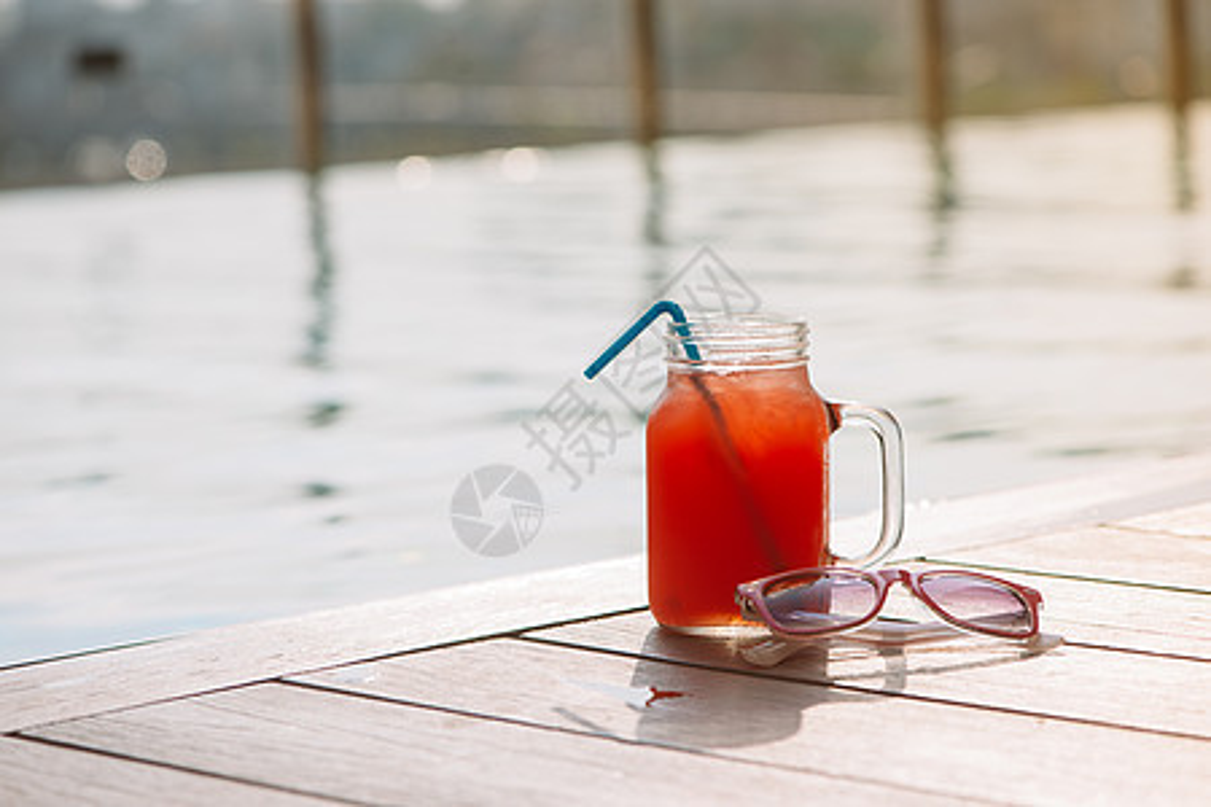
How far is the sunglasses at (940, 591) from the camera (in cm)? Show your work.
Opposite edges: (736, 602), (1043, 604)
Real size ≈ 12.9 cm
Size in the image = √((1043 − 736)² + (604 − 602)²) = 307 px
Focal length ≈ 4370 px
Depth = focal length × real size / size in the image = 4370 × 12.9 / 307 = 183.6 cm
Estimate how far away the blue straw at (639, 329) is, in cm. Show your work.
Opposite edges: (583, 374), (699, 354)
Real size ≈ 5.1 cm
Size in the image = √((699 − 583)² + (374 − 354)²) = 118 px
Depth = focal length × real size / size in the image = 4370 × 5.1 / 118 = 188.9 cm
